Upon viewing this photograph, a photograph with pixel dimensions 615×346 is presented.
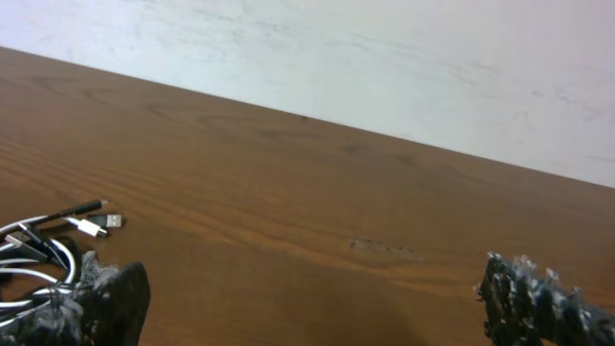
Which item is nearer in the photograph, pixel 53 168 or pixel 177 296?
pixel 177 296

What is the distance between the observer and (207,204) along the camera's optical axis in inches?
14.38

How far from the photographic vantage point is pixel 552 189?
539 millimetres

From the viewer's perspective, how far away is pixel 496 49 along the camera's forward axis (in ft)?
1.686

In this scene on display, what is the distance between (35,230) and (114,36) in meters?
0.451

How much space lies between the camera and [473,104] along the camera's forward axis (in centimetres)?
55.9

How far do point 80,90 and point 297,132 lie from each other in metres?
0.362

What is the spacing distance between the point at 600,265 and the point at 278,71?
521 millimetres

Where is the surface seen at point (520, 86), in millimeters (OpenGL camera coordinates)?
(345, 140, -536)

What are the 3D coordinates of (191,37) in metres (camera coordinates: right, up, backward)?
(-0.197, 0.230, -0.564)

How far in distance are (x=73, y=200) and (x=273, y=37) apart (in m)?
0.373

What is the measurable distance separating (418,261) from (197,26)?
0.495 metres

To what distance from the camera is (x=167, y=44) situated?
578mm

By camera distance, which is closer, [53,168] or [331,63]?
[53,168]

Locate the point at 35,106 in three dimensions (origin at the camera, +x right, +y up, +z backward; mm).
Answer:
(-392, 96, -477)

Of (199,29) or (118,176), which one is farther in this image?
(199,29)

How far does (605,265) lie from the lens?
0.395 metres

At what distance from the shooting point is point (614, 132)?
548 millimetres

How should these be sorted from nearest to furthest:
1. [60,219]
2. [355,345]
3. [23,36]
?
1. [355,345]
2. [60,219]
3. [23,36]

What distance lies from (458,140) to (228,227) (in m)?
0.447

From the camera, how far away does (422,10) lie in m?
0.500

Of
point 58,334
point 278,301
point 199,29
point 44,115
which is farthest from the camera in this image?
point 199,29

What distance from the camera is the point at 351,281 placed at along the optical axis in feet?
1.015
